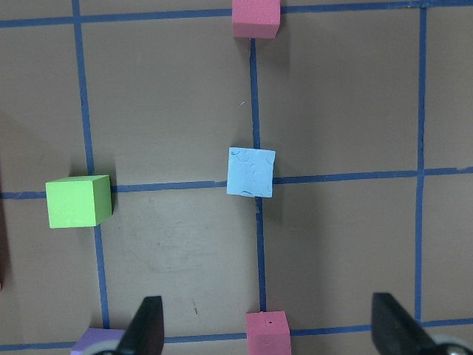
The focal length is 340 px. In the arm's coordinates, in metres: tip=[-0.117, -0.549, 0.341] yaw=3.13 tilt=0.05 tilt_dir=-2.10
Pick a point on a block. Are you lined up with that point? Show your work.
Block: pixel (79, 200)
Spot straight below the gripper: (243, 201)
Error right in the image ≈ -0.210 m
Error up in the image ≈ 0.018 m
Image right, in the arm's axes = (cos(yaw), sin(yaw)) = (cos(3.13), sin(3.13)) = (-1.000, 0.012)
Image up, in the arm's axes = (-sin(yaw), cos(yaw)) = (-0.012, -1.000)
Move = error right · image right + error up · image up = -0.210 · (-1.000, 0.012) + 0.018 · (-0.012, -1.000) = (0.210, -0.021) m
Target = tip + move = (-0.117, -0.549) + (0.210, -0.021) = (0.093, -0.570) m
Distance to move = √(0.210² + (-0.021)²) = 0.211 m
Lined up (within 0.02 m)? 0.211 ≥ 0.02, so no
